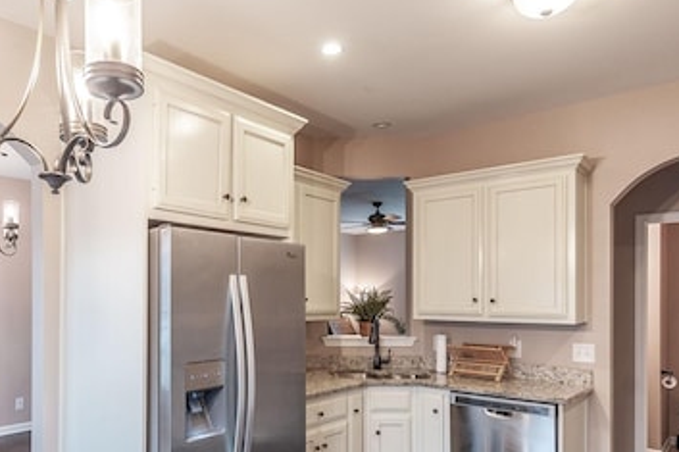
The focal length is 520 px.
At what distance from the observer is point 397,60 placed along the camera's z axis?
10.5ft

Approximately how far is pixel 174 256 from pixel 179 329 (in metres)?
0.31

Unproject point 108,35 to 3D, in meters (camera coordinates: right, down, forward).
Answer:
(-0.57, -0.46, 1.26)

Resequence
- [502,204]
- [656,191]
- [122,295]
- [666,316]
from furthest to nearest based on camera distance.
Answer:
[666,316], [656,191], [502,204], [122,295]

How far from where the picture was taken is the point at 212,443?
2186 mm

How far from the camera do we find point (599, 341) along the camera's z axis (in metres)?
3.82

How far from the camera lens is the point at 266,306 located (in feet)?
8.38

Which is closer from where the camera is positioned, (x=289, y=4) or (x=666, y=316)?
(x=289, y=4)

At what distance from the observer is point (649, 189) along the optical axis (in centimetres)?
473

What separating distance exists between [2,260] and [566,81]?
549 cm

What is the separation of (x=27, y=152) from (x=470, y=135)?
3379 millimetres

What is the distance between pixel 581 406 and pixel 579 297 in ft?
2.34

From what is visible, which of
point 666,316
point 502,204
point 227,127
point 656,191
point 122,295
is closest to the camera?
point 122,295

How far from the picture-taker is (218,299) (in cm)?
228

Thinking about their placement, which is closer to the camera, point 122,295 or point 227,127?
point 122,295

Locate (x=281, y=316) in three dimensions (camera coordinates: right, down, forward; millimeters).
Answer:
(-312, 475, 2647)

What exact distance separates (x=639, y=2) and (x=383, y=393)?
2.51m

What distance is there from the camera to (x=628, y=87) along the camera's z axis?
3877 mm

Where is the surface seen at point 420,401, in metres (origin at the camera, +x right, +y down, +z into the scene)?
(0.53, 1.23, 3.64)

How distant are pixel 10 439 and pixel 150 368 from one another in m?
4.24

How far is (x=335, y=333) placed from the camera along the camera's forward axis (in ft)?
15.5

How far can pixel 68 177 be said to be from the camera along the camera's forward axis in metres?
1.42

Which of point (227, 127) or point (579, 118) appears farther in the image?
point (579, 118)
